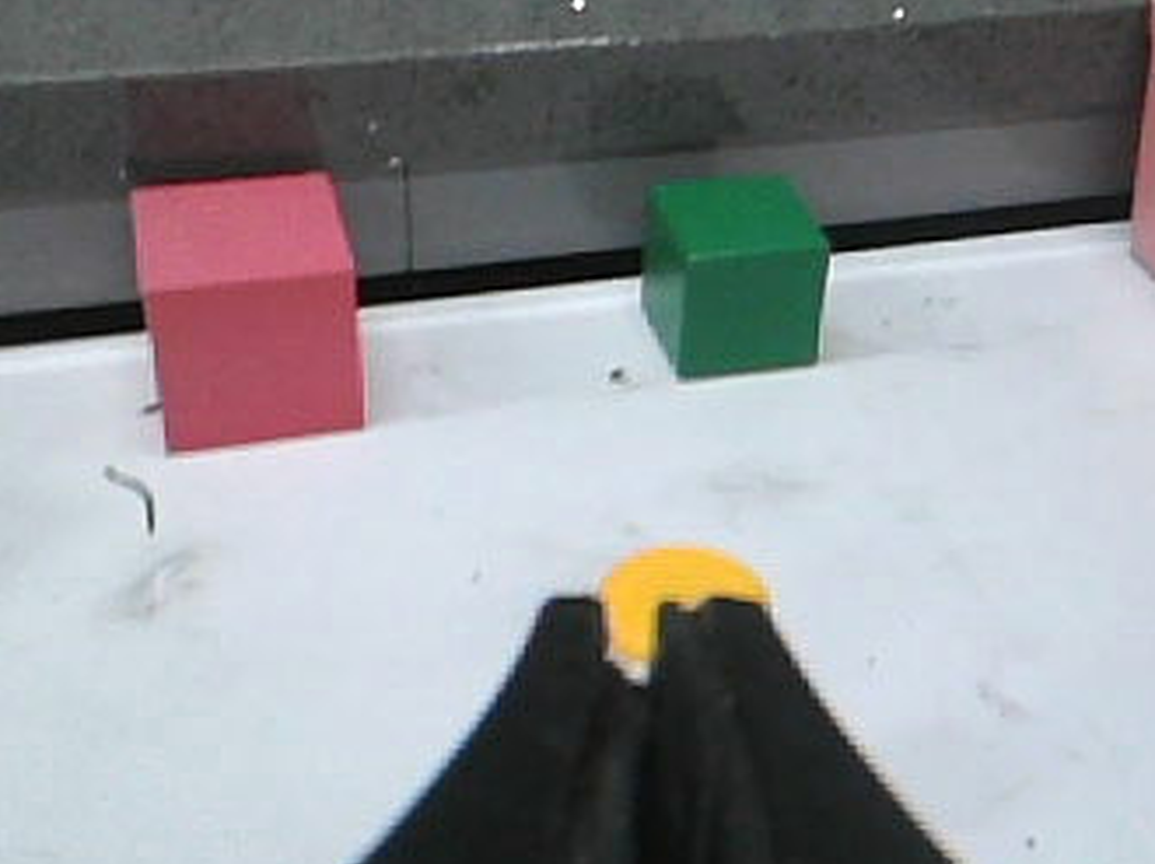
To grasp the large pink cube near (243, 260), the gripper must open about 5.7 cm.
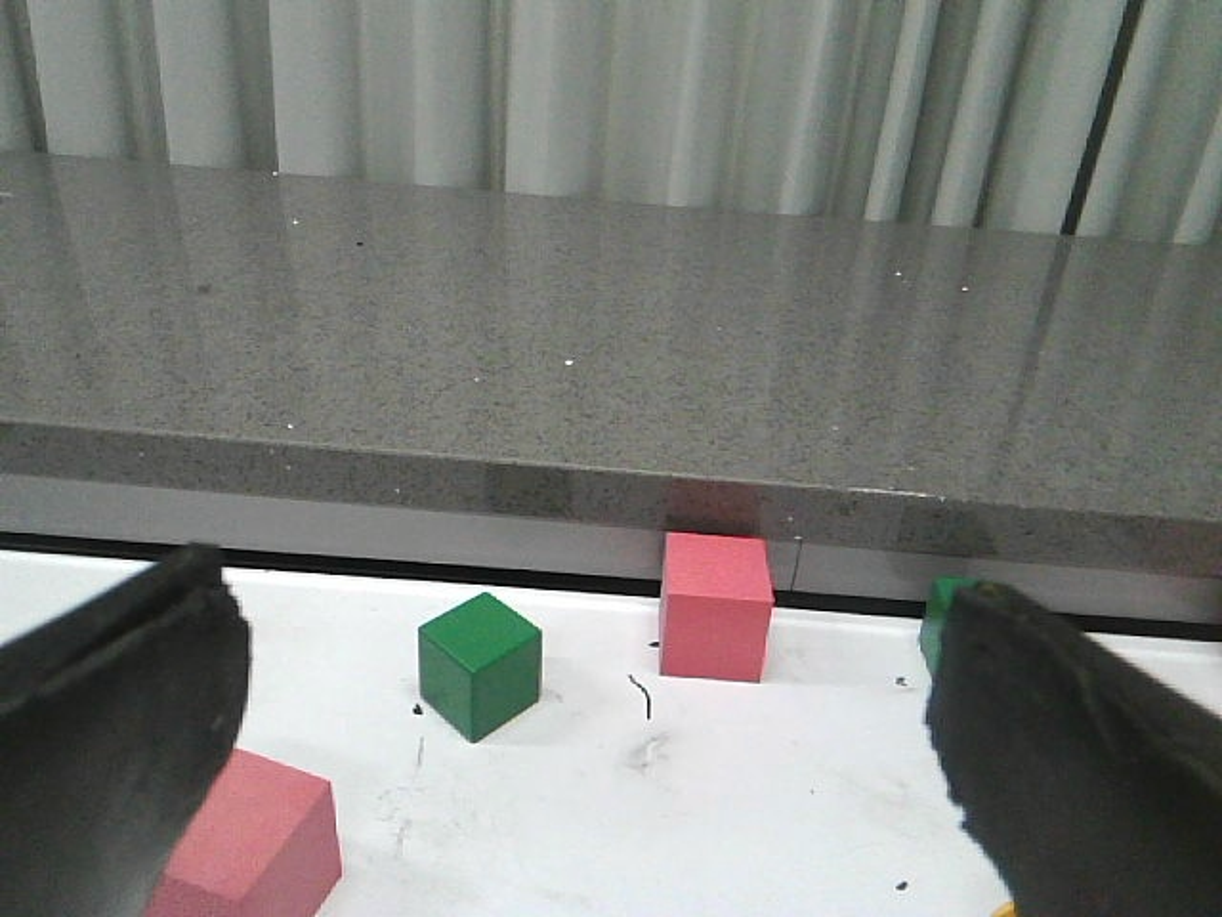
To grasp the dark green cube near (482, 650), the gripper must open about 7.1 cm.
